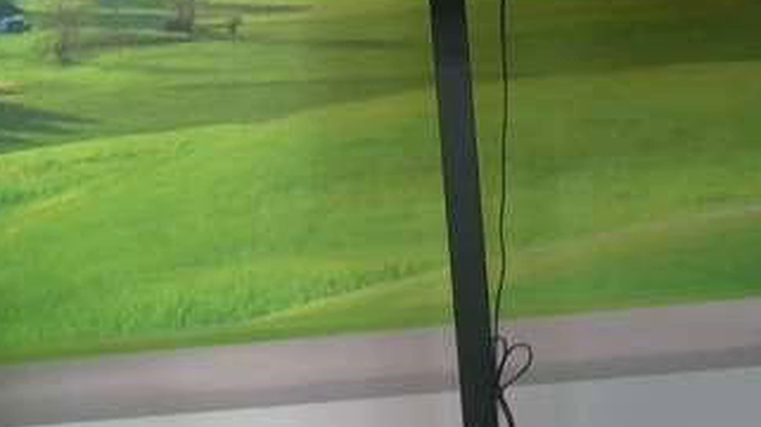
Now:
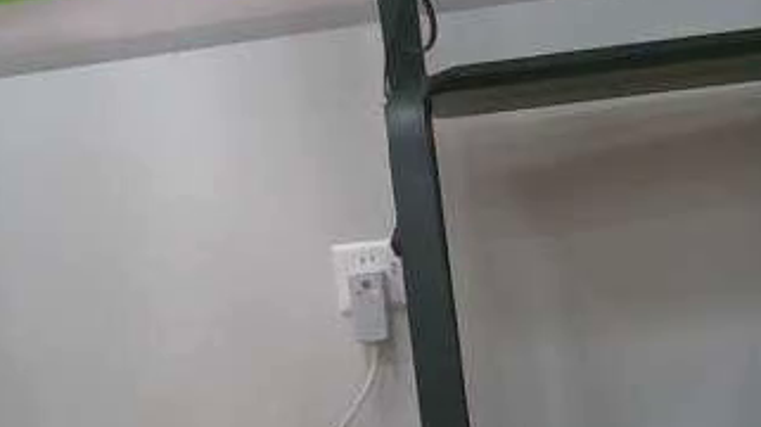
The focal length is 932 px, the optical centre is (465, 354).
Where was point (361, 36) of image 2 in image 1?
[442, 403]
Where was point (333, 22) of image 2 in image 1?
[416, 388]
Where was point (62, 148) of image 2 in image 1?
out of view
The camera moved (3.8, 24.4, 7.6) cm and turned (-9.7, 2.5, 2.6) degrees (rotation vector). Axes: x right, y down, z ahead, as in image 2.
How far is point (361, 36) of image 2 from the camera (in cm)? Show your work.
In image 1: (442, 403)
Lens distortion: small
Corrected for the turn = (442, 403) rotated by (9.7, -2.5, -2.6) degrees = (400, 247)
Shift in y = 247 - 36 = 211 px
Pixels from centre = 247 - 354 = -107 px
Depth = (focal length * move down - pixels from centre * move ahead) / shift = (932 * 24.4 - (-107) * 7.6) / 211 = (22740.8 - (-813.2)) / 211 = 23554 / 211 = 111.6 cm
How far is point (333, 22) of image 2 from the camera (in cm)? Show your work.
In image 1: (416, 388)
Lens distortion: small
Corrected for the turn = (416, 388) rotated by (9.7, -2.5, -2.6) degrees = (372, 233)
Shift in y = 233 - 22 = 211 px
Pixels from centre = 233 - 354 = -121 px
Depth = (focal length * move down - pixels from centre * move ahead) / shift = (932 * 24.4 - (-121) * 7.6) / 211 = (22740.8 - (-919.6)) / 211 = 23660.4 / 211 = 112.1 cm
